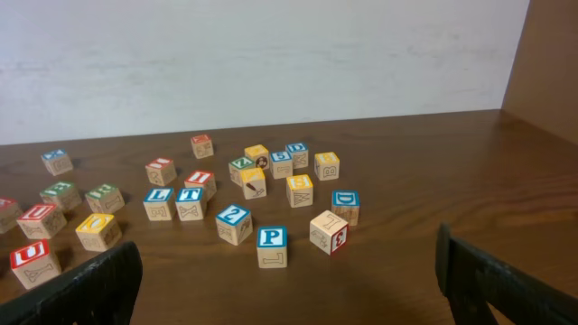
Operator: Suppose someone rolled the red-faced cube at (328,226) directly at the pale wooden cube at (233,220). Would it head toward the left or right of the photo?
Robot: left
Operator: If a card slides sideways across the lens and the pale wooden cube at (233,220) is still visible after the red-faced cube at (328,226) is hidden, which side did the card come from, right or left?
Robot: right
